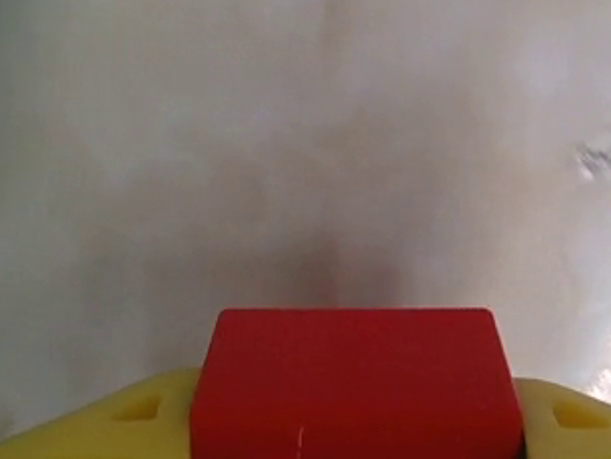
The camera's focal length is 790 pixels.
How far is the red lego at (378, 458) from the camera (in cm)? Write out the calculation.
True span: about 3.0 cm
Endpoints: (192, 458), (518, 458)
Span in pixels = 518 - 192 = 326 px
Distance = focal length * true span / span in pixels = 790 * 3.0 / 326 = 7.3 cm
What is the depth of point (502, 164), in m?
0.12
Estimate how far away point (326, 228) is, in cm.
12.1
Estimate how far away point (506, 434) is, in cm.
7.3
